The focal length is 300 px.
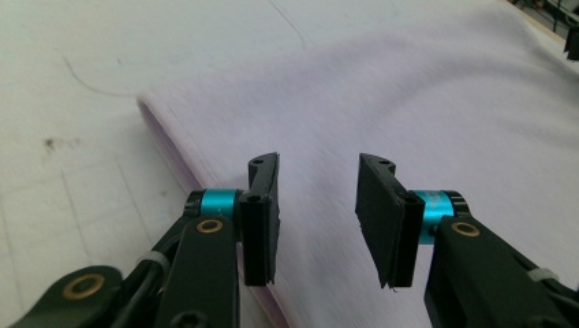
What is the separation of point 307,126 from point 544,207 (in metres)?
0.15

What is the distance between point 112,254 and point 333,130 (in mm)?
120

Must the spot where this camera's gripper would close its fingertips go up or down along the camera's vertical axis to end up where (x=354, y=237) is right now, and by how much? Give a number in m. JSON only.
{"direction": "down", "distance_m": 0.022}

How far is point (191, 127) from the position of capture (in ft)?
0.41

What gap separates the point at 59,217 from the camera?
10.8 cm

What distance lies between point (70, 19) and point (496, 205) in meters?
0.27

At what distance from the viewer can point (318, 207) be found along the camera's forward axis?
0.413 ft

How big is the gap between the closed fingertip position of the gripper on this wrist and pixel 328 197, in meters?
0.02

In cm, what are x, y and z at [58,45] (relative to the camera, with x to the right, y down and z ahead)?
(-12.2, -6.2, 15.5)

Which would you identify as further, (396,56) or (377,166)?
(396,56)

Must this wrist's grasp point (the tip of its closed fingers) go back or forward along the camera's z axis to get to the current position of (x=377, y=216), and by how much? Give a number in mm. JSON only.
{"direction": "back", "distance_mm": 28}

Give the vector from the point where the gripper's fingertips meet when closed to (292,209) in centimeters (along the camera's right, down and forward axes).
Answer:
(-0.8, 1.1, 0.6)

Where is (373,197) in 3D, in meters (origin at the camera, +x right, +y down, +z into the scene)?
(0.025, 0.010, 0.089)

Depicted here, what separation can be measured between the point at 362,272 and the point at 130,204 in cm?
9.4

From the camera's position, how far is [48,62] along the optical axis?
14.7 cm

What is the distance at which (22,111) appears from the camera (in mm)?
129

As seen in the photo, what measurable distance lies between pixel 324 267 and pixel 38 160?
0.12 meters

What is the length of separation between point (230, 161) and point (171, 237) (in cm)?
5.5

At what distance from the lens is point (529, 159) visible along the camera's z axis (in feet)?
0.67

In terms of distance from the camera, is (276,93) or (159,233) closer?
(159,233)

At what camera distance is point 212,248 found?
61 mm

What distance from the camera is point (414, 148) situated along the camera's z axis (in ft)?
0.59

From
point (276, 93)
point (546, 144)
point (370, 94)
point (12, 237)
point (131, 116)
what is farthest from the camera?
point (546, 144)

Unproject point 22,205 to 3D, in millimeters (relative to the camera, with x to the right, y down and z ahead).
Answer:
(-98, 15, 108)

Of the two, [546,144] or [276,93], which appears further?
[546,144]

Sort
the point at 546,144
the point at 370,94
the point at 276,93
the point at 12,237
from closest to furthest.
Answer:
the point at 12,237 → the point at 276,93 → the point at 370,94 → the point at 546,144

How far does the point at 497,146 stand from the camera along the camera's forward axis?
0.20m
